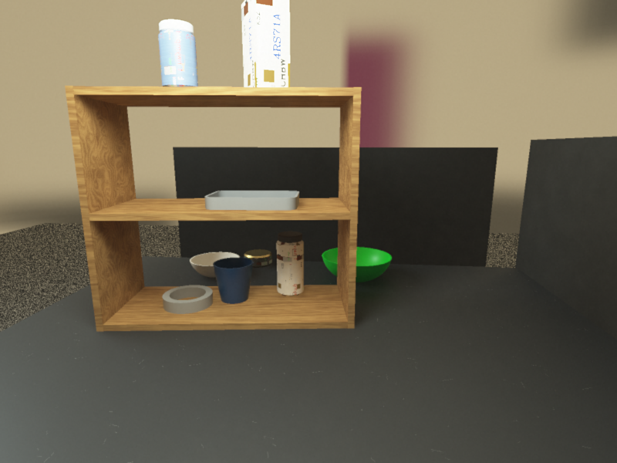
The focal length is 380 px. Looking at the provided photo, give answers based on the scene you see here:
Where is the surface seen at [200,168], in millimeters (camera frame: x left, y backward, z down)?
(418, -1469, -242)

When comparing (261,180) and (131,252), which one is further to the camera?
(261,180)

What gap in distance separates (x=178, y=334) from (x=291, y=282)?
0.262m

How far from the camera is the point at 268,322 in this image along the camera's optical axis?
2.443ft

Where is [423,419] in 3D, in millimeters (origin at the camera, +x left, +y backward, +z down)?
(-151, -500, 246)

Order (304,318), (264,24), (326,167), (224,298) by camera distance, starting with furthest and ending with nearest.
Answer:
(326,167) > (224,298) > (304,318) > (264,24)

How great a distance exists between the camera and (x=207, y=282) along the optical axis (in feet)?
3.306

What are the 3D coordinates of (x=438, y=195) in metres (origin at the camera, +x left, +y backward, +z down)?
(-0.477, -1.399, -0.132)

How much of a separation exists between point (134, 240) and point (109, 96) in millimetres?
334

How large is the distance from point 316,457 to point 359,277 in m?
0.559

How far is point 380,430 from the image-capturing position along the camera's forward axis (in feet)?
1.577

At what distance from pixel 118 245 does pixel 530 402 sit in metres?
0.787

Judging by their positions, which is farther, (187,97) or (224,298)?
(224,298)

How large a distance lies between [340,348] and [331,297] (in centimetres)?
20.3

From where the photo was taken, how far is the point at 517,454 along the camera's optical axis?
1.454 ft

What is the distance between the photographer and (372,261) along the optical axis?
1092mm

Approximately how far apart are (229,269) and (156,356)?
0.225 meters

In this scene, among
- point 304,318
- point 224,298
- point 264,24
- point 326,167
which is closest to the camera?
point 264,24

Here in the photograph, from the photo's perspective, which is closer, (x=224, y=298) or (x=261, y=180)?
(x=224, y=298)

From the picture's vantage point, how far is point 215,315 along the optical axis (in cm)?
77.9

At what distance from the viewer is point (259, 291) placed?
2.979 feet

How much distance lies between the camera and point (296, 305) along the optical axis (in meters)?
0.828

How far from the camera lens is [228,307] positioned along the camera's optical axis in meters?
0.816
